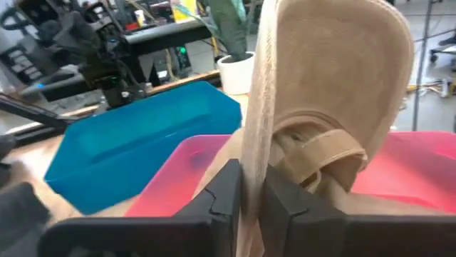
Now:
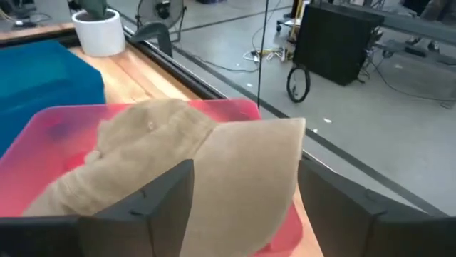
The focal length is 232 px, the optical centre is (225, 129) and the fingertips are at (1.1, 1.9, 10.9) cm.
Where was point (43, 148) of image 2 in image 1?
[182, 176]
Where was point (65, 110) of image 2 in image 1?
[205, 138]
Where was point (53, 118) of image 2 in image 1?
[194, 145]
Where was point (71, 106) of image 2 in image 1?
[210, 134]
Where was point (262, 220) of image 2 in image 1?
out of view
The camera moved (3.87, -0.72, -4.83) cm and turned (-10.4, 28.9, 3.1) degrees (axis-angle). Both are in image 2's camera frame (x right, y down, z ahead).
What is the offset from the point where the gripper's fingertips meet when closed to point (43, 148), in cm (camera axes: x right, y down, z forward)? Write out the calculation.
Same point in image 1: (182, 176)
Lens distortion: small
Corrected for the turn = (182, 176) rotated by (10.4, -28.9, -3.1) degrees = (40, 145)
Parallax in x = 40 − 43 = -3 px, too small to triangulate
Depth by eye ≈ 25.3 cm
Right of the camera ≈ -20.1 cm
Down from the camera ≈ 2.1 cm
Offset = (right, down, depth) − fingertips = (-20.1, 2.1, 25.3) − (1.1, 1.9, 10.9) = (-21.2, 0.2, 14.4) cm
Is that point where the fingertips would close? no
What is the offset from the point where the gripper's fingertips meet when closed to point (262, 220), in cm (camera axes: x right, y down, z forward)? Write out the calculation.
Same point in image 1: out of view, so can't triangulate
Depth by eye ≈ 13.7 cm
Right of the camera = (x − centre x) × depth ÷ focal length = (262 − 225) × 13.7 ÷ 232 = 2.2 cm
Down from the camera = (y − centre y) × depth ÷ focal length = (220 − 129) × 13.7 ÷ 232 = 5.4 cm
Offset = (right, down, depth) − fingertips = (2.2, 5.4, 13.7) − (1.1, 1.9, 10.9) = (1.1, 3.5, 2.8) cm
Is that point where the fingertips would close? no
